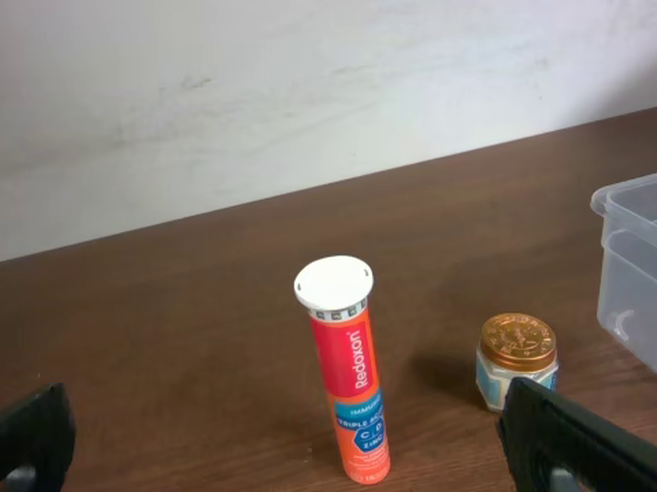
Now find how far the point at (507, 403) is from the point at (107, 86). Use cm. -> About 56.3 centimeters, straight-line.
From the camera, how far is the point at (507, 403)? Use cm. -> Depth: 9.8 centimeters.
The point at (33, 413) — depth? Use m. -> The depth is 0.077 meters.
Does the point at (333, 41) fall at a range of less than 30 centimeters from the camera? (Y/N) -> N
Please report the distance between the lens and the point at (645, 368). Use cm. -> Around 29.4 centimeters.
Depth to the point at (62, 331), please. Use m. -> About 0.425 meters from the camera.
